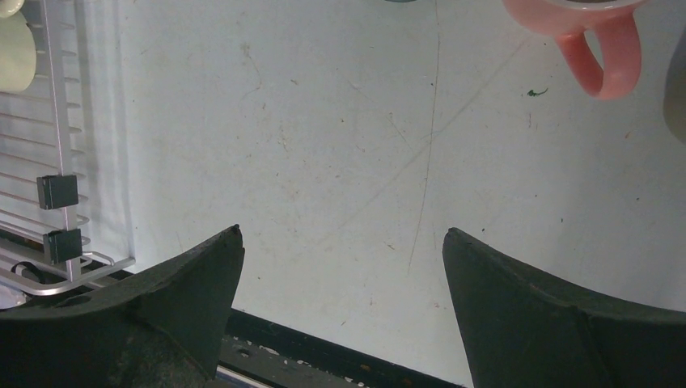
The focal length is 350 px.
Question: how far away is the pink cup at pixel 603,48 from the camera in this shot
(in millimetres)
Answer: around 152 millimetres

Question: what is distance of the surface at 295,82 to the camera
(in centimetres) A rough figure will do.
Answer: around 30 centimetres

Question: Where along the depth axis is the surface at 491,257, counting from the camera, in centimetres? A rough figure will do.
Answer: around 11 centimetres

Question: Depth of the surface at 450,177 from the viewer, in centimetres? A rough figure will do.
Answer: around 27 centimetres

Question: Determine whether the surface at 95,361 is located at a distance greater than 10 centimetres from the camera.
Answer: no

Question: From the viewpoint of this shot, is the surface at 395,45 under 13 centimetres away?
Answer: no

